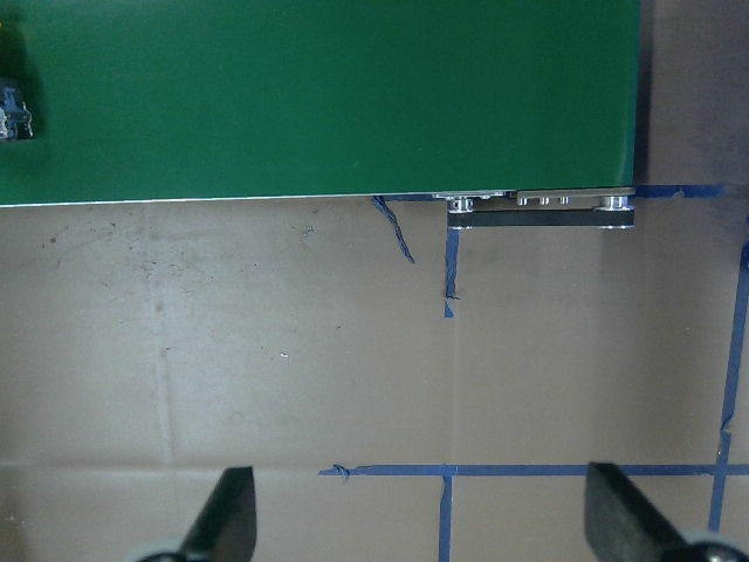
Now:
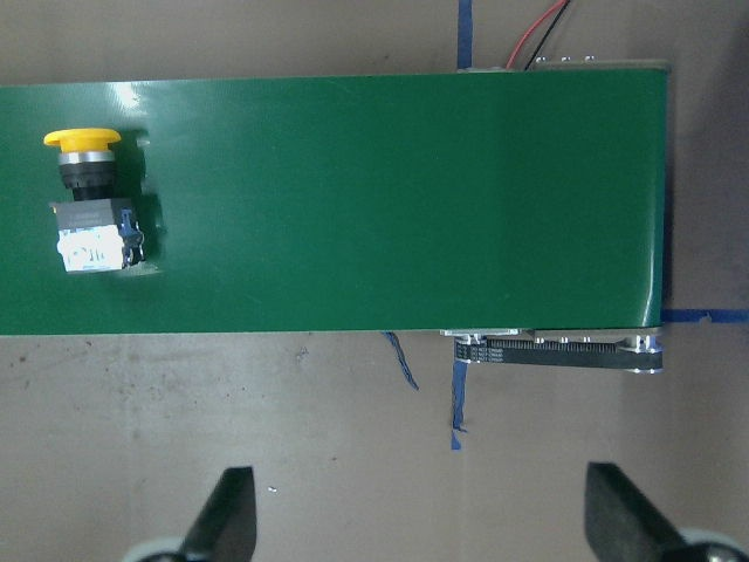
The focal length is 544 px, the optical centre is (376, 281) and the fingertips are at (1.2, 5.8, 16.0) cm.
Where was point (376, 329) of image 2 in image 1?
[369, 193]
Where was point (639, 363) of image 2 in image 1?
[612, 220]
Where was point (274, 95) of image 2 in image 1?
out of view
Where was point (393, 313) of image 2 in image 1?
[383, 175]
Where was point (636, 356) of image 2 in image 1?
[609, 214]
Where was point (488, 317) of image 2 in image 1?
[474, 179]
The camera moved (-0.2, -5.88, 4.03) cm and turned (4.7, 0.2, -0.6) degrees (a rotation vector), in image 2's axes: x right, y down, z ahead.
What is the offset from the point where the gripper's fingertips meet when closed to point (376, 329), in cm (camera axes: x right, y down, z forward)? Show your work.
Match in image 1: (369, 193)
Lens distortion: small
Without the rotation = (369, 193) rotated by (-4.7, -0.2, 0.6) degrees = (368, 238)
Parallax in y = 238 - 329 = -91 px
Pixels from centre = 238 - 281 = -43 px
Depth = (focal length · move down - pixels from centre · move ahead) / parallax = (544 · (-5.88) - (-43) · 4.03) / (-91) = (-3198.72 - (-173.29)) / (-91) = -3025.43 / (-91) = 33.2 cm
Right of the camera = (x - centre x) · depth / focal length = (376 - 376) · 33.2 / 544 = 0.0 cm
Down from the camera = (y - centre y) · depth / focal length = (329 - 281) · 33.2 / 544 = 2.9 cm
From the fingertips = (right, down, depth) - fingertips = (0.0, 2.9, 33.2) - (1.2, 5.8, 16.0) = (-1.2, -2.9, 17.2) cm
Between the fingers? no
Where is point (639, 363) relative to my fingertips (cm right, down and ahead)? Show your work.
Match in image 1: (612, 220)
Lens distortion: small
Without the rotation = (612, 220) rotated by (-4.7, -0.2, 0.6) degrees = (609, 267)
Parallax in y = 267 - 363 = -96 px
Pixels from centre = 267 - 281 = -14 px
Depth = (focal length · move down - pixels from centre · move ahead) / parallax = (544 · (-5.88) - (-14) · 4.03) / (-96) = (-3198.72 - (-56.42)) / (-96) = -3142.3 / (-96) = 32.7 cm
Right of the camera = (x - centre x) · depth / focal length = (639 - 376) · 32.7 / 544 = 15.8 cm
Down from the camera = (y - centre y) · depth / focal length = (363 - 281) · 32.7 / 544 = 4.9 cm
From the fingertips = (right, down, depth) - fingertips = (15.8, 4.9, 32.7) - (1.2, 5.8, 16.0) = (14.6, -0.9, 16.7) cm
Between the fingers? no
